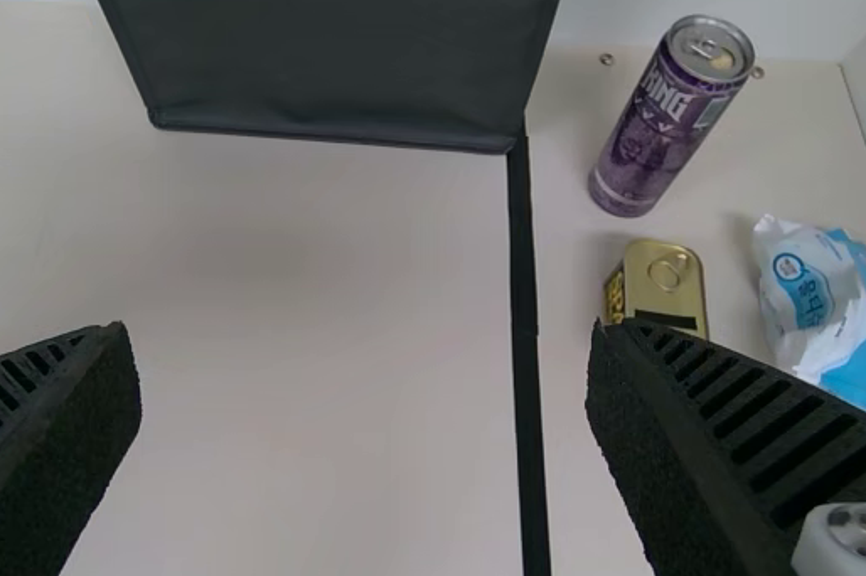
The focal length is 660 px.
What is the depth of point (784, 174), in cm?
55.0
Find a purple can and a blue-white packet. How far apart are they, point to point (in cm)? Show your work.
Purple can: pixel (703, 61), depth ≈ 39.4 cm
Blue-white packet: pixel (831, 332), depth ≈ 41.9 cm
Offset across the image ≈ 18.9 cm
Depth offset = 41.9 - 39.4 = 2.5 cm
Straight-line distance = √(offset across the image² + depth offset²) = √(18.9² + 2.5²) = 19.1 cm
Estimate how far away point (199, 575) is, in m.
0.390
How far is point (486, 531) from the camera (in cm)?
41.3
